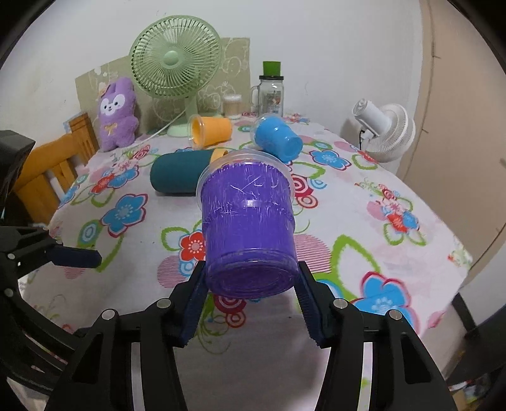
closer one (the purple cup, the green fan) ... the purple cup
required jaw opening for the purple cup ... 5.7 cm
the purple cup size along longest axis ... 10.1 cm
